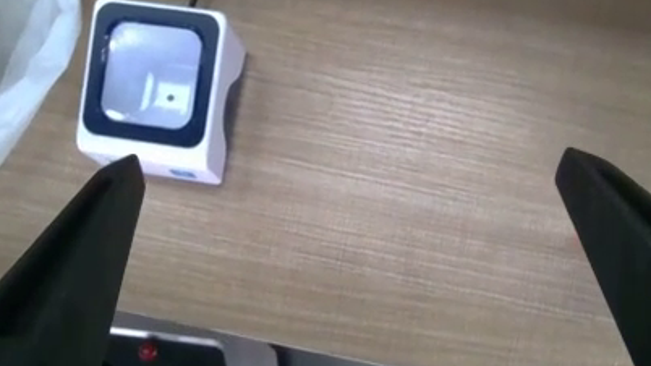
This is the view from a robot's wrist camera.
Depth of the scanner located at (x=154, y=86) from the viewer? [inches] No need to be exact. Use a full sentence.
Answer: The scanner located at (x=154, y=86) has a depth from the camera of 14 inches.
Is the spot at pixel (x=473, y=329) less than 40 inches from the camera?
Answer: Yes.
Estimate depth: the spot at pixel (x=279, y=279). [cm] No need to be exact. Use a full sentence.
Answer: Seen from the camera, the spot at pixel (x=279, y=279) lies at a depth of 40 centimetres.
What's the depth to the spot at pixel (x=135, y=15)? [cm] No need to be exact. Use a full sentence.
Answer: The z-distance from the camera to the spot at pixel (x=135, y=15) is 35 centimetres.
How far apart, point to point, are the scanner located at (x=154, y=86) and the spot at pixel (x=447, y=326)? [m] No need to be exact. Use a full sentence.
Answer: The distance from the scanner located at (x=154, y=86) to the spot at pixel (x=447, y=326) is 0.27 metres.
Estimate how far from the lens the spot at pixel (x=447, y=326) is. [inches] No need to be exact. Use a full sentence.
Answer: From the lens, the spot at pixel (x=447, y=326) is about 15 inches away.
